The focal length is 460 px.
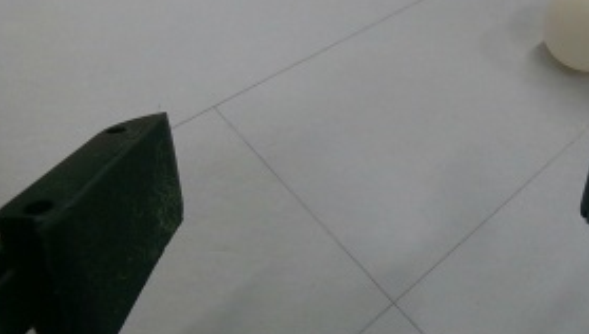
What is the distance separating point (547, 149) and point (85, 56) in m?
0.173

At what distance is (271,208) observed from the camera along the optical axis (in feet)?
0.463

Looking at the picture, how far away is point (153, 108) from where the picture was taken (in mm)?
167

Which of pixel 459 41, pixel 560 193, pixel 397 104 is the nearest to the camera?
pixel 560 193

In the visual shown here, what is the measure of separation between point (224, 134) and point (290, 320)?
0.222 feet

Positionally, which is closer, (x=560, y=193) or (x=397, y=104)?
(x=560, y=193)

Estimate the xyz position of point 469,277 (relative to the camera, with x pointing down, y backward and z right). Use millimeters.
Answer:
(32, -125, 50)

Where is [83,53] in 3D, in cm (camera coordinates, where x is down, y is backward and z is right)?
(-4.3, -18.5, -7.9)

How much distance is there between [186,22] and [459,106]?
115mm

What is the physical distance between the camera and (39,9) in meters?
0.201

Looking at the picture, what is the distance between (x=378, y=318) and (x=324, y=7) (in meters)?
0.136

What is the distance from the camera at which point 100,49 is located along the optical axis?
185 millimetres

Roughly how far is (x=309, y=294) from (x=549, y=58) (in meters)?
0.140

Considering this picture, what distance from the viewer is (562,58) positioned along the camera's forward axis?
0.165 m

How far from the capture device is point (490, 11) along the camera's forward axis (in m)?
0.197

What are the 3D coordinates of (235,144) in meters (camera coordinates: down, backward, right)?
(-0.007, -0.156, -0.019)

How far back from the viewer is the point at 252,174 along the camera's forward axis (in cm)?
14.9

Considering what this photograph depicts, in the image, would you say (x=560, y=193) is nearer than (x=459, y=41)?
Yes

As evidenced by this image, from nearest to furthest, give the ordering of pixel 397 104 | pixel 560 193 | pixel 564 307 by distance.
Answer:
pixel 564 307 < pixel 560 193 < pixel 397 104

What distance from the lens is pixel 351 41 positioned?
18.6cm

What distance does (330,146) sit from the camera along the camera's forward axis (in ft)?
0.506

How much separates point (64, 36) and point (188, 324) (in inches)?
5.10

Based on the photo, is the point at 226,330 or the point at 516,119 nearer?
the point at 226,330
